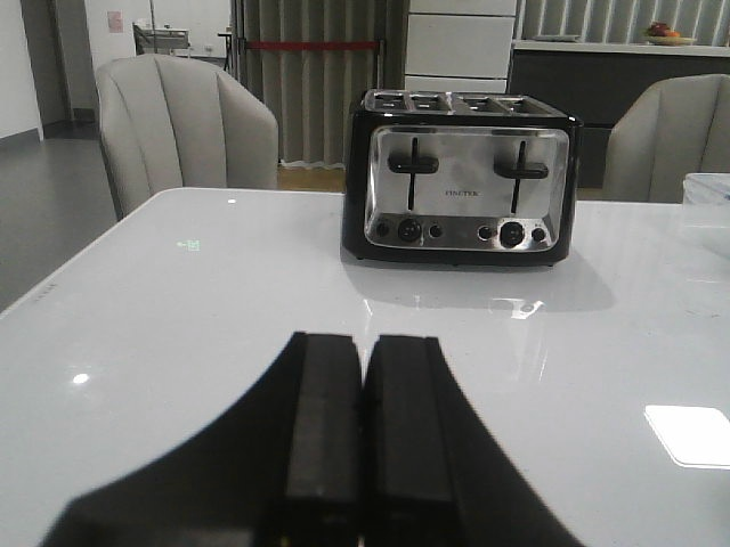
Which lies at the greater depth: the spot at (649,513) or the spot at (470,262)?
spot at (470,262)
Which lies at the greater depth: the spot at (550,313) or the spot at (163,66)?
spot at (163,66)
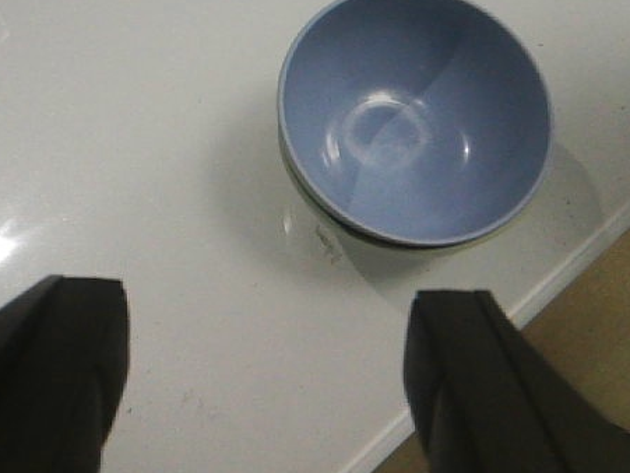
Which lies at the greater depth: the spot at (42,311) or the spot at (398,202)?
spot at (398,202)
